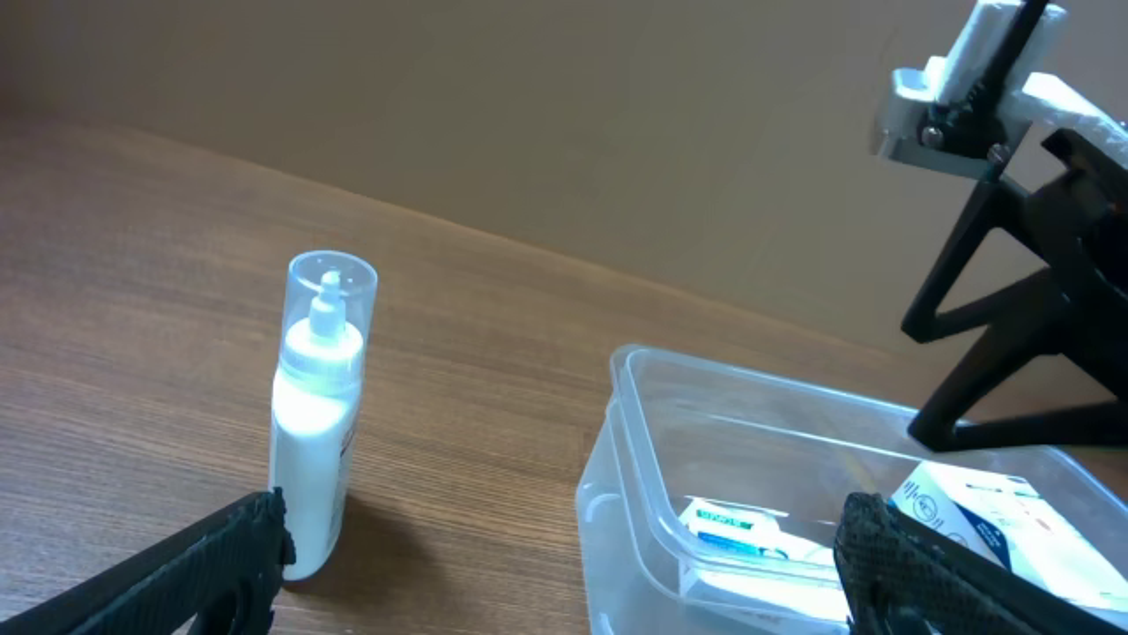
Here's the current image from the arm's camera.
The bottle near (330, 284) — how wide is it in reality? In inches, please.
1 inch

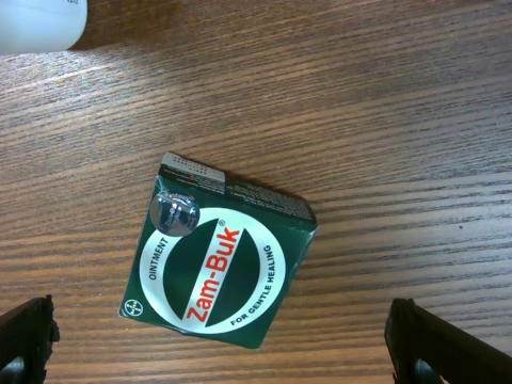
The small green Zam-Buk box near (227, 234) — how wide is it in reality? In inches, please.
2 inches

